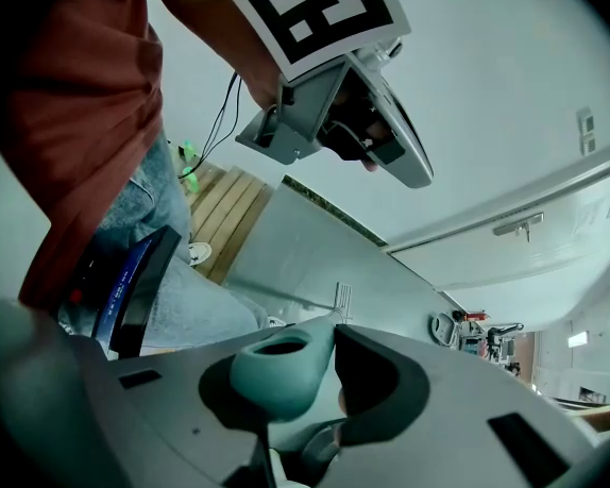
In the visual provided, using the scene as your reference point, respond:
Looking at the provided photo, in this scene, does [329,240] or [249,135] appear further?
[329,240]

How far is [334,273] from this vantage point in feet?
3.500

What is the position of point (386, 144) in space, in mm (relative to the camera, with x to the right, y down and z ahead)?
(57, -71, 96)

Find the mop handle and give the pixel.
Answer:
[274, 375]

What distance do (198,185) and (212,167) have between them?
0.630ft

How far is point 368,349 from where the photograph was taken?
0.066 metres

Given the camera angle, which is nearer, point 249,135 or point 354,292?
point 249,135

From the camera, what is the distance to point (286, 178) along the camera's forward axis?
1048 millimetres

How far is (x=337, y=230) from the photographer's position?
3.873 feet

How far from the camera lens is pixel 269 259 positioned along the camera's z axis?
0.945 meters

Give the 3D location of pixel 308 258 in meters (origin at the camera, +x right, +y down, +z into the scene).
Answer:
(0.024, 0.096, 1.033)

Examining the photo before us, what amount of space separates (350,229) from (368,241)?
19.6 centimetres

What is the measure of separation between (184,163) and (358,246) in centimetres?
155.2

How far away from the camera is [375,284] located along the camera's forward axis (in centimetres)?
117.6

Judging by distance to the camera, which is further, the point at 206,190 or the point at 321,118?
the point at 206,190

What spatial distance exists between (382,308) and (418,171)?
4.213 ft

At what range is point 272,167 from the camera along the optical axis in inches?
39.65

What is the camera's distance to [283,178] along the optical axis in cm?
105.3
